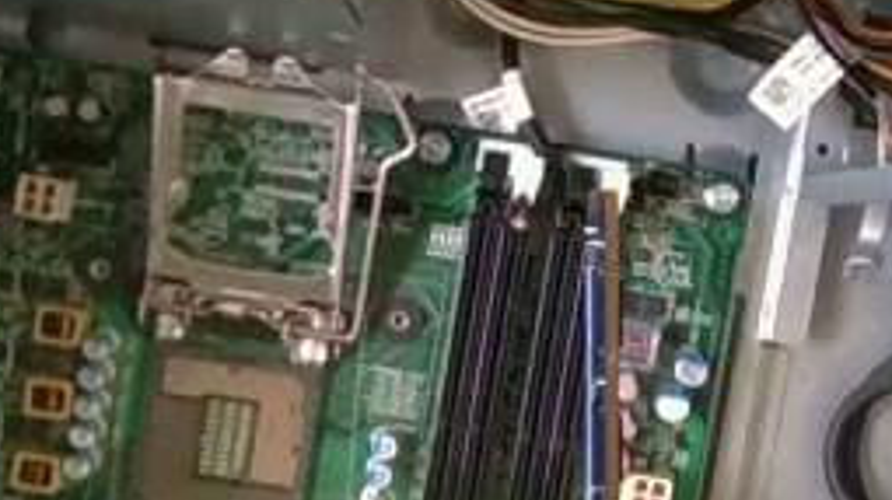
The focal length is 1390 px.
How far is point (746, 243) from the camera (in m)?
0.354
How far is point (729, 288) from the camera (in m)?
0.347
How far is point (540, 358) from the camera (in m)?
0.340
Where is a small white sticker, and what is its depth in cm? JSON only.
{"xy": [792, 89], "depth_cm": 31.8}
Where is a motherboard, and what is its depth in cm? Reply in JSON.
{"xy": [162, 484], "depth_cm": 34.4}
